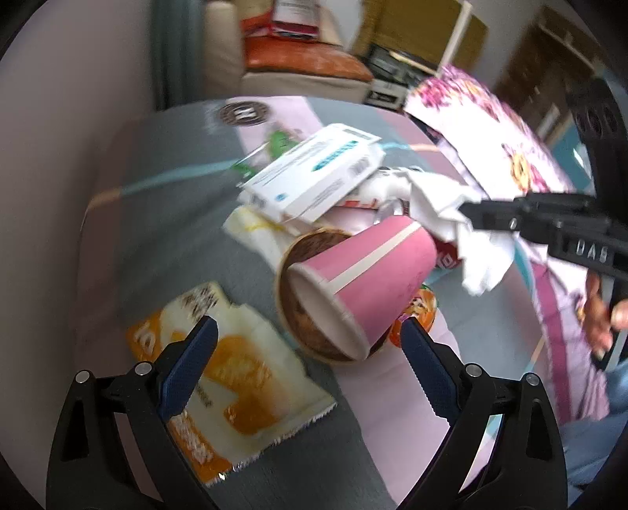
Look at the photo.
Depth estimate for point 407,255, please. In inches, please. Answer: It's roughly 5.4 in from the lens.
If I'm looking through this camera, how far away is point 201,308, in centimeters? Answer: Its depth is about 15.7 cm.
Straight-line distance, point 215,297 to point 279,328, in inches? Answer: They're about 2.2 in apart.
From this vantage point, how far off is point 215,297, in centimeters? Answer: Around 16.3 cm.
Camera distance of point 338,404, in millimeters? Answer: It's about 159 mm away.
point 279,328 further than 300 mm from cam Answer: nope
